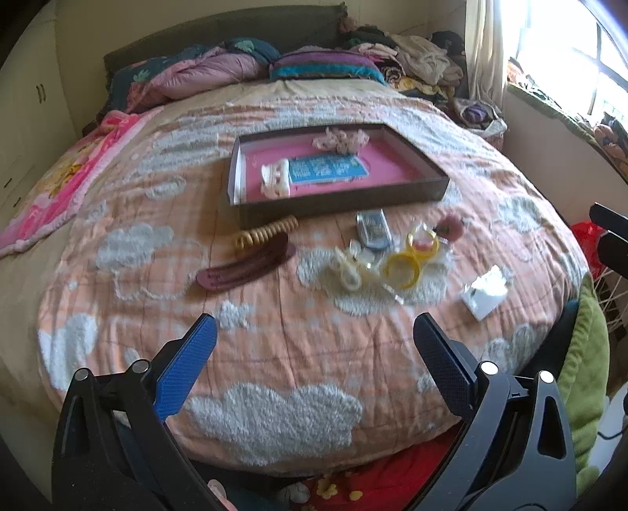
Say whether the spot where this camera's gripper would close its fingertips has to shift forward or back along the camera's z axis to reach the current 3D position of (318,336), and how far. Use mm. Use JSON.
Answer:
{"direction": "forward", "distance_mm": 72}

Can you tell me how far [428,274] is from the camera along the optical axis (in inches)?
9.61

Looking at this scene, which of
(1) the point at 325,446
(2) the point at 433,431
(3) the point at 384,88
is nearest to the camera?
(1) the point at 325,446

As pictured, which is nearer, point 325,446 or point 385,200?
point 325,446

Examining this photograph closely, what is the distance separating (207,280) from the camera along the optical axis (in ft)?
0.74

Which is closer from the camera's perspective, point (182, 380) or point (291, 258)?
point (182, 380)

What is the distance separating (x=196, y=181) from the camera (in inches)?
14.14

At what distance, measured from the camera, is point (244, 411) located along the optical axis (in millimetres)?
164

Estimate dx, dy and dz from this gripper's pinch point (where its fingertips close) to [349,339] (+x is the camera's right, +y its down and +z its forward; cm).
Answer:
(3.2, 4.3, 7.0)

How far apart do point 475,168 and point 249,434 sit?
22.15 inches

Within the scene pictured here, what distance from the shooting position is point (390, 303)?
22.3 cm

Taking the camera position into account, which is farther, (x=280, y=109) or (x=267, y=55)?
(x=267, y=55)

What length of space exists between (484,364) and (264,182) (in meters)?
0.30

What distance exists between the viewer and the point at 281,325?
0.684ft

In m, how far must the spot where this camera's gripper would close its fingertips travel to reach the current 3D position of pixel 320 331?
0.08

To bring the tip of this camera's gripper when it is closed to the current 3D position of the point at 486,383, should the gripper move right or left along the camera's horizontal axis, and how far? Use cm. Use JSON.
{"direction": "right", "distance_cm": 5.7}

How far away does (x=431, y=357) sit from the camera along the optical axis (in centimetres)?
8.8

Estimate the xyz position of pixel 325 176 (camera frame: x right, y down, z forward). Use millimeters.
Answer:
(19, -111, 352)

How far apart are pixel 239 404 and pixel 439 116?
34.83 inches

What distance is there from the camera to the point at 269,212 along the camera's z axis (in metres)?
0.27

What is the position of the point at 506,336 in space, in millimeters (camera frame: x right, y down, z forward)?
(220, 97, 196)

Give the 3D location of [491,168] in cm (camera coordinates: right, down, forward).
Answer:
(38.6, -17.8, 39.8)

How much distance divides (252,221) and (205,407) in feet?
0.67

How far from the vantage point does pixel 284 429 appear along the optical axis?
0.16m

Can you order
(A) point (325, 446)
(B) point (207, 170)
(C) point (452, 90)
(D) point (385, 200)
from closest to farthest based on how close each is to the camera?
(A) point (325, 446), (D) point (385, 200), (B) point (207, 170), (C) point (452, 90)

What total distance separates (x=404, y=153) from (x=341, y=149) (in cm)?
12.4

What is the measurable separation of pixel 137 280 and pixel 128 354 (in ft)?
0.29
